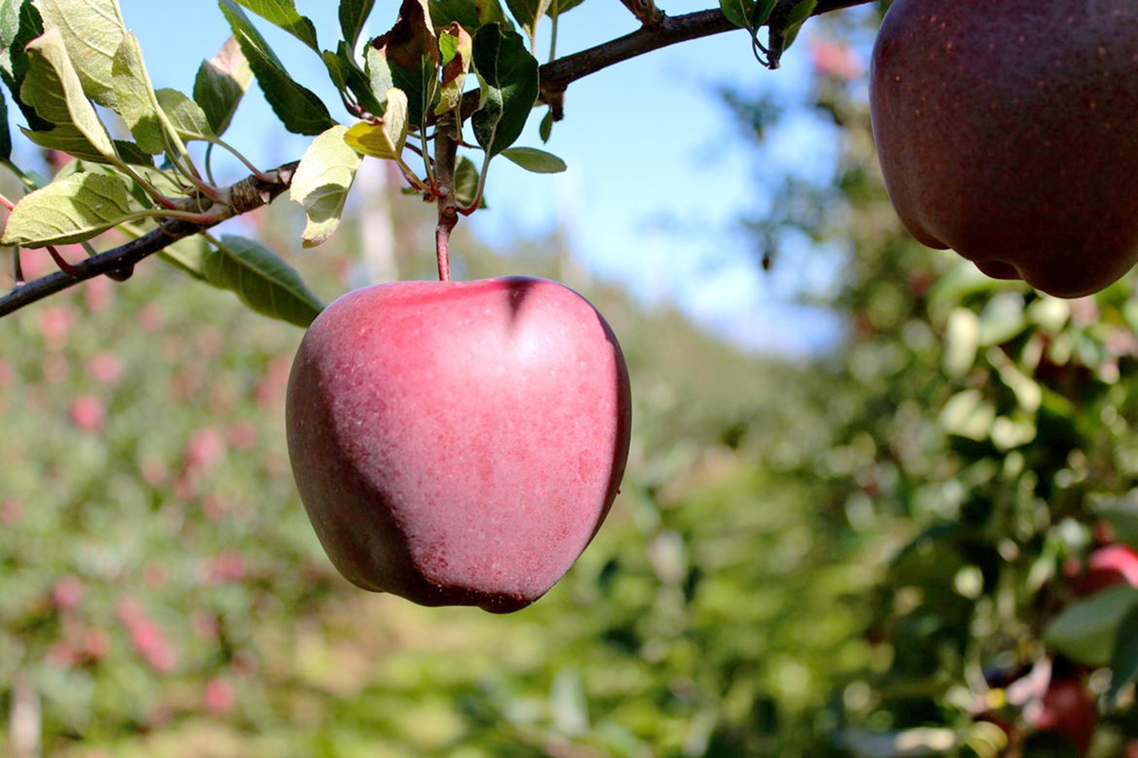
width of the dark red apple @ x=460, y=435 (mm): 80
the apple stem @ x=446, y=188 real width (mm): 4
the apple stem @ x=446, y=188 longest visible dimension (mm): 39
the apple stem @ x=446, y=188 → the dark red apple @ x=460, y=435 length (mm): 58
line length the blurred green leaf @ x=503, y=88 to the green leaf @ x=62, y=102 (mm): 99
